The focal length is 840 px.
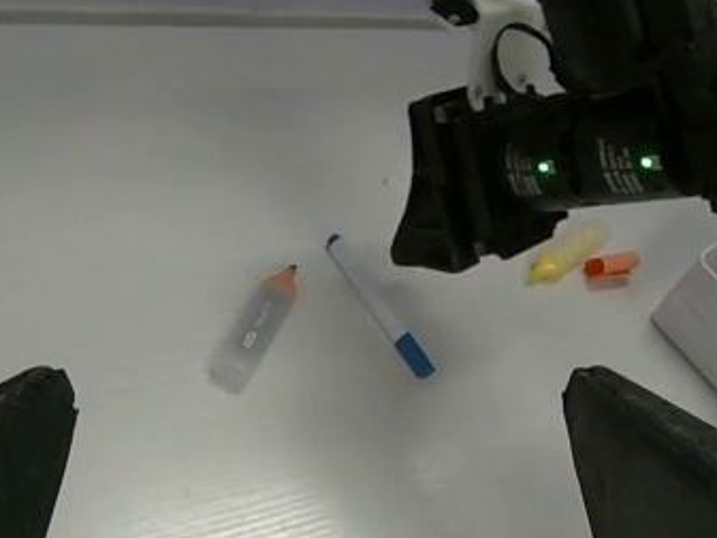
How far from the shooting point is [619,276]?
2.129 feet

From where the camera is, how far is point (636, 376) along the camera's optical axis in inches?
23.56

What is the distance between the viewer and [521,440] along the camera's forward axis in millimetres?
533

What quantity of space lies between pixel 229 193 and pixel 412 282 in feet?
0.475

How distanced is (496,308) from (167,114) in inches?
11.14

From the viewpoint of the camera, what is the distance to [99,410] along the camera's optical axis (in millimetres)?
459

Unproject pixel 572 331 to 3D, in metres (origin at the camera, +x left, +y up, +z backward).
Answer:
(-0.156, -0.046, -0.608)

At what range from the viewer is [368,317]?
56.0 cm

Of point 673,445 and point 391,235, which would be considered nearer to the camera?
point 673,445

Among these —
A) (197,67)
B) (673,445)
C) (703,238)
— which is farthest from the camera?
(703,238)

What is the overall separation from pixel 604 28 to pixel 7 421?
12.92 inches

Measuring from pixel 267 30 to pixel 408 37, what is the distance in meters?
0.140

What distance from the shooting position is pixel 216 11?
740 mm

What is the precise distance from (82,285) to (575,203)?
0.965 ft

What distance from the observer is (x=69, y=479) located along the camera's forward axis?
0.430 m

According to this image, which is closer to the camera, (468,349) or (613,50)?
(613,50)

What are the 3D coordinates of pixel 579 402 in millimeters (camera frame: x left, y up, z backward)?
(-40, -24, -149)

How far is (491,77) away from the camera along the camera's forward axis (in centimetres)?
45.9

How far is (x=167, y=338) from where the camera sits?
1.649ft

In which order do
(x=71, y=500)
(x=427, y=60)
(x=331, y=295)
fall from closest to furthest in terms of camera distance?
(x=71, y=500) < (x=331, y=295) < (x=427, y=60)

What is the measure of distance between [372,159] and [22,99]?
26.2cm

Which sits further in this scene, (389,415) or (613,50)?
(389,415)

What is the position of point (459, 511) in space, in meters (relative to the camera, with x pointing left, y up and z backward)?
(-0.060, -0.142, -0.487)
